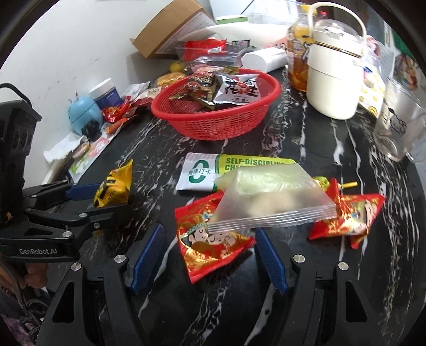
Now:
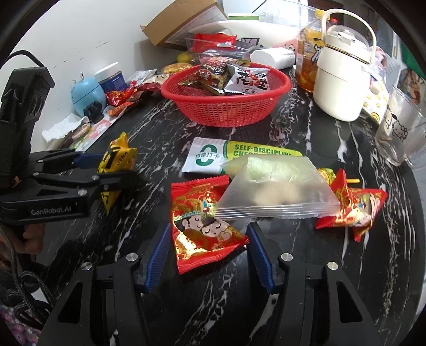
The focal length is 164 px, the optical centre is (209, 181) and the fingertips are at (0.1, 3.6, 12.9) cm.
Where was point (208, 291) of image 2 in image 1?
[204, 303]
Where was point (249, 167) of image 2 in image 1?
[240, 181]
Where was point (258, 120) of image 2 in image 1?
[250, 129]
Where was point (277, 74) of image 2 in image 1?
[267, 79]
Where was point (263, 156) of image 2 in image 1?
[254, 169]
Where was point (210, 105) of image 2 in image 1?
[198, 121]
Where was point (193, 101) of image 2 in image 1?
[181, 119]
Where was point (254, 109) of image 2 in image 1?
[245, 119]
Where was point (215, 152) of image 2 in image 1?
[207, 167]
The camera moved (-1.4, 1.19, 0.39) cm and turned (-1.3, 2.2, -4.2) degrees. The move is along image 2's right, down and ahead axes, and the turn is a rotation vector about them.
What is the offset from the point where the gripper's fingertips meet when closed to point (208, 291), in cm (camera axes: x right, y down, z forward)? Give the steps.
Match in image 1: (204, 303)
Lens distortion: too large to triangulate
Depth ≈ 10.2 cm
Right of the camera ≈ -0.1 cm
Down from the camera ≈ 8.1 cm
From the fingertips = (right, down, depth) - fingertips = (-0.1, 8.1, 10.2) - (0.1, 3.6, 12.9) = (-0.2, 4.5, -2.7) cm
Between the fingers? no
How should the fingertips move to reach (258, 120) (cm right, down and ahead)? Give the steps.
Match in image 1: (250, 129)
Lens distortion: too large to triangulate
Depth ≈ 19.3 cm
Right of the camera ≈ 6.3 cm
Down from the camera ≈ -7.9 cm
From the fingertips = (right, down, depth) - fingertips = (6.3, -7.9, 19.3) - (0.1, 3.6, 12.9) = (6.2, -11.5, 6.4) cm
Between the fingers? no
